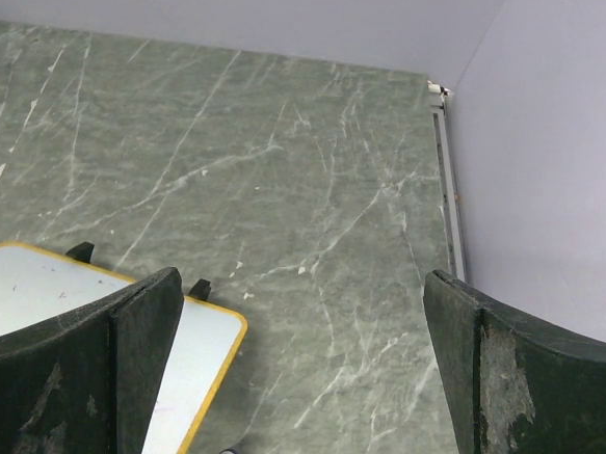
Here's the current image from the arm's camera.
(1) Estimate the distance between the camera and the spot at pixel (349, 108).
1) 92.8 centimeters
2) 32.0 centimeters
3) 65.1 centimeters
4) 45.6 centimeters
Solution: 3
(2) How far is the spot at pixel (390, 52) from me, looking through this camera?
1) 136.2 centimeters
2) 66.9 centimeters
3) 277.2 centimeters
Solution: 2
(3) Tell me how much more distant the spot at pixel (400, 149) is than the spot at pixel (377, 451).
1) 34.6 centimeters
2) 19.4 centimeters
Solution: 2
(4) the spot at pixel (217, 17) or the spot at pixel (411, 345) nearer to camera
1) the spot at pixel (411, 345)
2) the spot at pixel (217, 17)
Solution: 1
